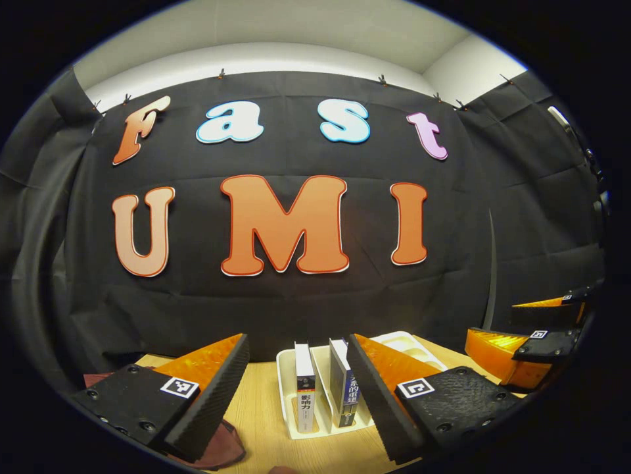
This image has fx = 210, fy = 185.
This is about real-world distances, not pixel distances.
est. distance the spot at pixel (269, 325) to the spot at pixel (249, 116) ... 79 centimeters
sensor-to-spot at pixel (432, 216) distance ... 73 centimeters
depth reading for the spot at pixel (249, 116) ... 58 centimeters
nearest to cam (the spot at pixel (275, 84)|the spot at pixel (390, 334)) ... The spot at pixel (390, 334)
